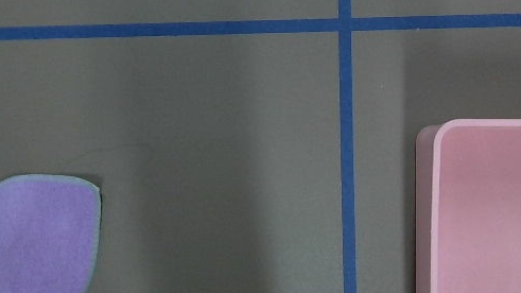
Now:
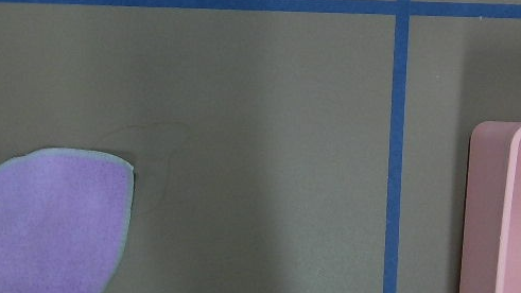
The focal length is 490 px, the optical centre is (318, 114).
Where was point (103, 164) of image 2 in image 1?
[71, 187]
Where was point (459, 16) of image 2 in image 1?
[398, 29]
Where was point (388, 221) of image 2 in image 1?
[344, 226]
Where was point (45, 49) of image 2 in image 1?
[12, 82]
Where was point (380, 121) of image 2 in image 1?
[330, 132]
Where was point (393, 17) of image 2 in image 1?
[336, 34]
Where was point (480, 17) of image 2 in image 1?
[417, 29]
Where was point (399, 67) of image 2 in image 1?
[345, 80]
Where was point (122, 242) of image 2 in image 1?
[92, 261]
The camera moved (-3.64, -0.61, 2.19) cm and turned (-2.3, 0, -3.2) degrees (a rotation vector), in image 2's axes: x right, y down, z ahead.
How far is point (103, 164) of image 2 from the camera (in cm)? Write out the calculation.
In image 1: (71, 187)
Lens distortion: small
Corrected for the turn = (71, 187) rotated by (2.3, 0, 3.2) degrees = (69, 153)
Parallax in x = 69 - 103 = -34 px
Pixels from centre = 69 - 318 = -249 px
Depth = (focal length · move right - pixels from centre · move ahead) / parallax = (490 · (-3.64) - (-249) · 2.19) / (-34) = (-1783.6 - (-545.31)) / (-34) = -1238.29 / (-34) = 36.4 cm
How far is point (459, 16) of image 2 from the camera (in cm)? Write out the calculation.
In image 1: (398, 29)
Lens distortion: small
Corrected for the turn = (398, 29) rotated by (2.3, 0, 3.2) degrees = (404, 13)
Parallax in x = 404 - 459 = -55 px
Pixels from centre = 404 - 318 = 86 px
Depth = (focal length · move right - pixels from centre · move ahead) / parallax = (490 · (-3.64) - 86 · 2.19) / (-55) = (-1783.6 - 188.34) / (-55) = -1971.94 / (-55) = 35.9 cm
